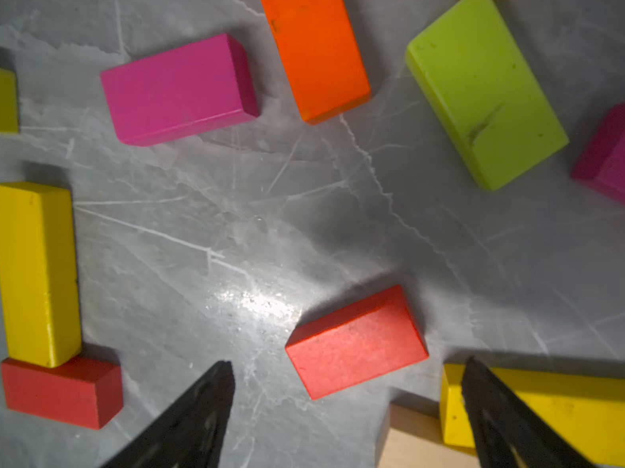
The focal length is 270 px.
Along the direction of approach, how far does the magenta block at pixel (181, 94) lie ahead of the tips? 0.059 m.
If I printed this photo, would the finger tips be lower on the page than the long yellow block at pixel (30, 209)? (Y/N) Y.
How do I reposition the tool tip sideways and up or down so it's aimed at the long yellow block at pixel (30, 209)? Left 0.151 m; up 0.036 m.
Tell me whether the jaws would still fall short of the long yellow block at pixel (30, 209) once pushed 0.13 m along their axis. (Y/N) N.
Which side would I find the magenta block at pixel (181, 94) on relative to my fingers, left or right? Left.
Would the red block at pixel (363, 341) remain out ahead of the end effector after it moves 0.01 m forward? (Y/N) Y.
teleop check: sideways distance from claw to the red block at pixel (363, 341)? Right 0.012 m.
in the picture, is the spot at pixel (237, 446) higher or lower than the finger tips Lower.
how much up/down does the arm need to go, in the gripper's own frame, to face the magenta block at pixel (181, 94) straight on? Up 0.084 m.
